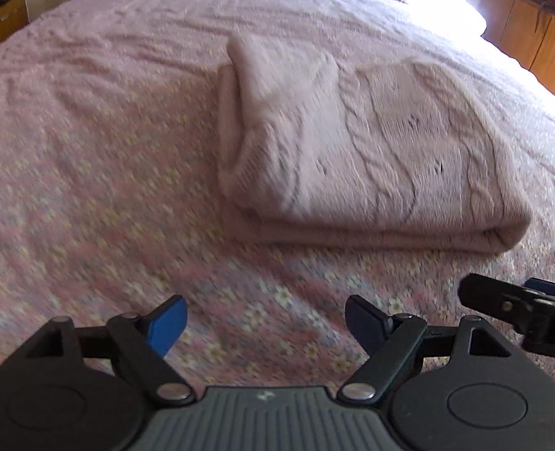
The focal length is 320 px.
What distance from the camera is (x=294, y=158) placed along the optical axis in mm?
128

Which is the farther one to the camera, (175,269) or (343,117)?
(343,117)

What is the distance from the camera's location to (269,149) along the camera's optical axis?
12.0 centimetres

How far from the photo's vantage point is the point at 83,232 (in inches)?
6.38

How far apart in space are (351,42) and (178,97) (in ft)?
0.989

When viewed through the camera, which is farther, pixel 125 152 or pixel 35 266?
pixel 125 152

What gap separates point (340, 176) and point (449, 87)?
14.2 cm

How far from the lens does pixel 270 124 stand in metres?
0.126

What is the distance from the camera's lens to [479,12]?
5.371 feet

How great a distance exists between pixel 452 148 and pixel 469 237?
57 mm

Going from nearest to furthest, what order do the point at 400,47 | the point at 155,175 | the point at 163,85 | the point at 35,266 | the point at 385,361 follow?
the point at 385,361 < the point at 35,266 < the point at 155,175 < the point at 163,85 < the point at 400,47

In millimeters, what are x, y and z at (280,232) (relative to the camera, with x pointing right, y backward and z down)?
(1, -151, 3)

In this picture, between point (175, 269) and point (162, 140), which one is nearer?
point (175, 269)

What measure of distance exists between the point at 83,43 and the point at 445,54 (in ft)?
2.195

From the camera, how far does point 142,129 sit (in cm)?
22.1

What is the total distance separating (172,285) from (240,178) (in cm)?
6.9

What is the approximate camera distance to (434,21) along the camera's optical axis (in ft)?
2.847

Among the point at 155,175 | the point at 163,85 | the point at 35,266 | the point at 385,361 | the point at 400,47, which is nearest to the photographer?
the point at 385,361

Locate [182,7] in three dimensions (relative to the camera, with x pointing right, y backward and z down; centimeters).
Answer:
(-20.3, -54.5, -47.5)

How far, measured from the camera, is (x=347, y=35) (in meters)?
0.436

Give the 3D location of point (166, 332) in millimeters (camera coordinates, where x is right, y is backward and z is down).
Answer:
(-40, -104, 38)

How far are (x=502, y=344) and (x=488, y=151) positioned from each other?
145 millimetres

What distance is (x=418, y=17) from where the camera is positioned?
0.830 meters
